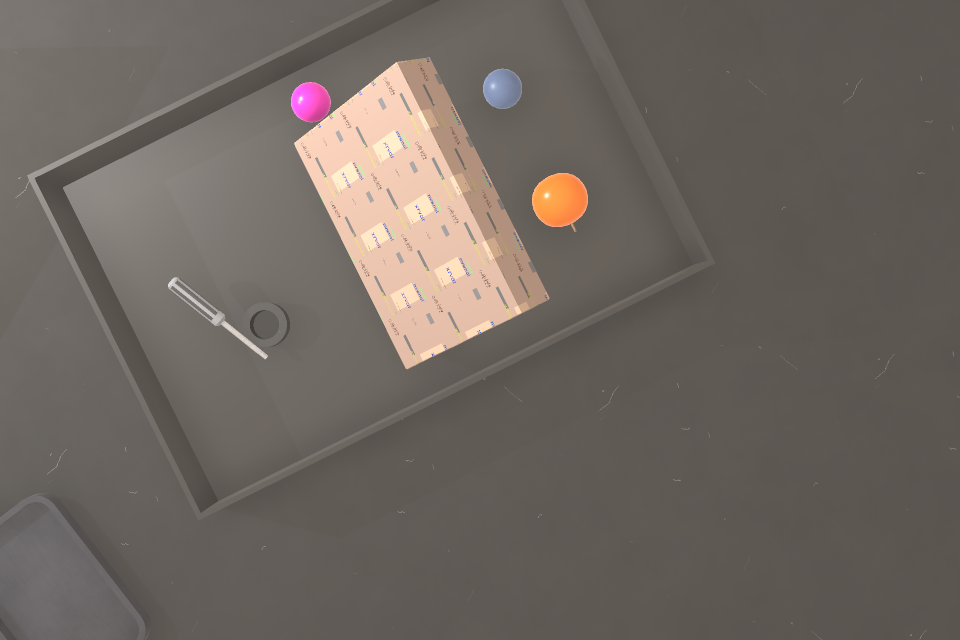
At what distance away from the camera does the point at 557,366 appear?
1.138m

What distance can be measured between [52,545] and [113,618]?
105 mm

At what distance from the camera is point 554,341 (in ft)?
3.487

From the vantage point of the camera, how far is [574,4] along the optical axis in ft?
3.570

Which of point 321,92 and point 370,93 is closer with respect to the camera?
point 370,93

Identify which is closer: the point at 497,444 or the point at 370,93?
the point at 370,93

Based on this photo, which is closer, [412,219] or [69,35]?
[412,219]

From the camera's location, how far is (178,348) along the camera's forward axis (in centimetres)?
113.4

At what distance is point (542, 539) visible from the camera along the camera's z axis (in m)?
1.137

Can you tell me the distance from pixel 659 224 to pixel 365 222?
12.84 inches

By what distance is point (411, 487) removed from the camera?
113.7 cm

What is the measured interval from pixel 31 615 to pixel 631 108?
2.809ft

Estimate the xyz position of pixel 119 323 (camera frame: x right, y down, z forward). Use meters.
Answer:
(-0.388, 0.004, 1.100)

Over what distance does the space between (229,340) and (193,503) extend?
0.184 m

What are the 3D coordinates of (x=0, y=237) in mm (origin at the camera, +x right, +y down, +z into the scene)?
(-533, -92, 1137)

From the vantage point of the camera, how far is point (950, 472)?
1139mm

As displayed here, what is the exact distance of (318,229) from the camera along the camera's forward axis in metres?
1.135
